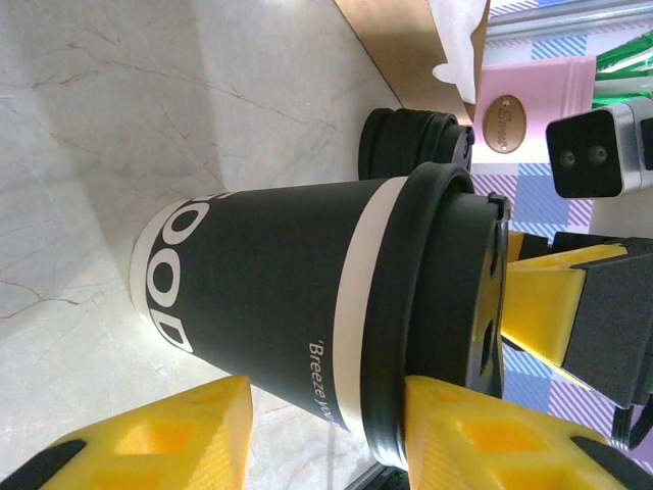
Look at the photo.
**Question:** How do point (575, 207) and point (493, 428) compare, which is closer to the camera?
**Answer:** point (493, 428)

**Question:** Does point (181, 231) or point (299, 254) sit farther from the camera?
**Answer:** The farther one is point (181, 231).

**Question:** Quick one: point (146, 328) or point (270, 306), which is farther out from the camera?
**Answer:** Point (146, 328) is farther.

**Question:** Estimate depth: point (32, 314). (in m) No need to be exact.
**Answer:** The camera is 0.12 m from point (32, 314).

